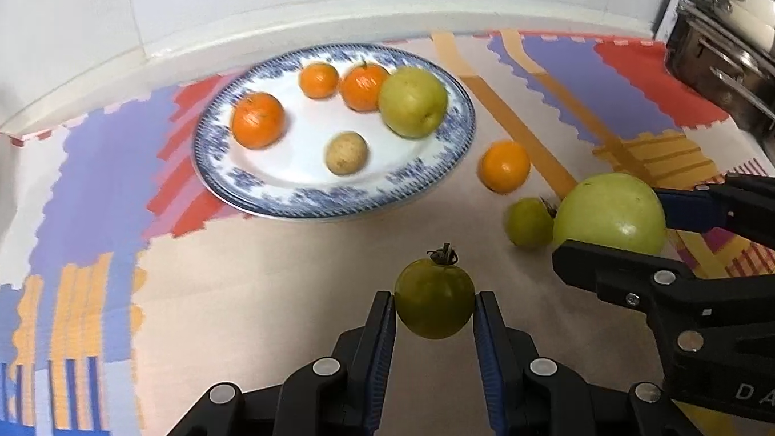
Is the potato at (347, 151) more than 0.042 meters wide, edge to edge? no
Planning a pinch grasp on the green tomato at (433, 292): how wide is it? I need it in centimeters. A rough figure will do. approximately 3 centimeters
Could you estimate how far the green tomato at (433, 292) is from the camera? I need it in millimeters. approximately 108 millimeters
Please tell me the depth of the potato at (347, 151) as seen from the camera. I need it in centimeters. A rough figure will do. approximately 21 centimeters
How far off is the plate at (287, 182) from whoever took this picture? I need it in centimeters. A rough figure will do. approximately 21 centimeters
